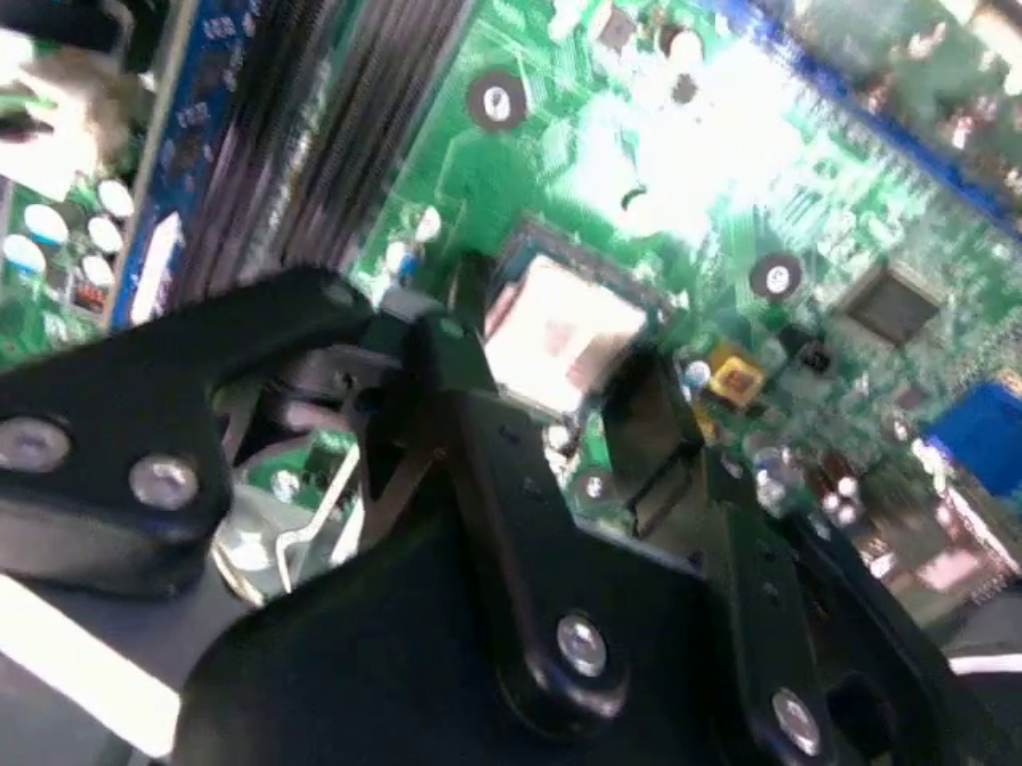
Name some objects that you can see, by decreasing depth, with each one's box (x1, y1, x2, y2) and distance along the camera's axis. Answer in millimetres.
green circuit board: [241, 431, 355, 511], 178 mm
silver processor chip: [485, 255, 647, 415], 149 mm
green circuit board: [0, 184, 107, 367], 148 mm
green circuit board: [351, 0, 1022, 468], 141 mm

